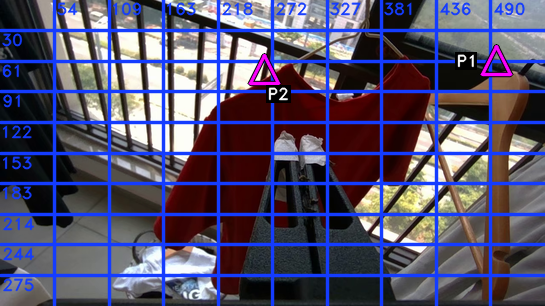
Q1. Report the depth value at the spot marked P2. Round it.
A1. 1.0 m

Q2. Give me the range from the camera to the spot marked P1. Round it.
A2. 0.8 m

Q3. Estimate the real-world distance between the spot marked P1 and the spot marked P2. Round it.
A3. 0.7 m

